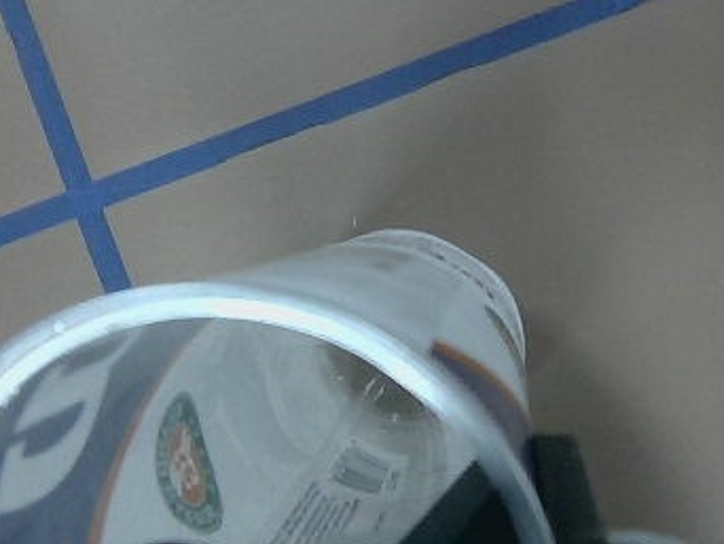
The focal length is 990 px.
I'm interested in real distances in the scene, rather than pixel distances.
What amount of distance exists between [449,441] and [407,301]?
0.199 ft

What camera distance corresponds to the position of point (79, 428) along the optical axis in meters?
0.192

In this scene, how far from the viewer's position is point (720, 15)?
31.7cm

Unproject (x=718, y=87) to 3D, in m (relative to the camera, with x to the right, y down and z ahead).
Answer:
(0.118, -0.061, 0.318)

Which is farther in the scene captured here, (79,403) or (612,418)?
(612,418)

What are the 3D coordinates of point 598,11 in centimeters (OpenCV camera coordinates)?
(7.8, -8.6, 32.2)

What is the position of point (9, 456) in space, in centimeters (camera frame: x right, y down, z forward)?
(-6.0, 3.1, 17.5)

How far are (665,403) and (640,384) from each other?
0.035ft

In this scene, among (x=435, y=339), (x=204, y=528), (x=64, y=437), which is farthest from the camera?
(x=204, y=528)

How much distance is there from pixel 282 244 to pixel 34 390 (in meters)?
0.172

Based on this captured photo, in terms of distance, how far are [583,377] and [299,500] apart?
13.1 centimetres

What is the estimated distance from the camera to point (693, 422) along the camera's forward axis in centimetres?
32.5

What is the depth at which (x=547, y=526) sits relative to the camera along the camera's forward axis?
5.40 inches

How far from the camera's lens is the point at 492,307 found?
30.1 centimetres

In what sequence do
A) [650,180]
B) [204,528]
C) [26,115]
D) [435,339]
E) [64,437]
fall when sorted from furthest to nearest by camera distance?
[26,115] → [650,180] → [204,528] → [64,437] → [435,339]

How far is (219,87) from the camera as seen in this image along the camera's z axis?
0.341m

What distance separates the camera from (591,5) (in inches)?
12.70

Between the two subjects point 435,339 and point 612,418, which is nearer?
point 435,339

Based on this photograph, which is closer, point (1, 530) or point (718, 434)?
point (1, 530)

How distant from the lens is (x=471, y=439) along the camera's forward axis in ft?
0.462

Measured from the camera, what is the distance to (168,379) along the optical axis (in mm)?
223

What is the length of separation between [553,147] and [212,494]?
0.168 metres

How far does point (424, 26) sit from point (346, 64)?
1.15 inches
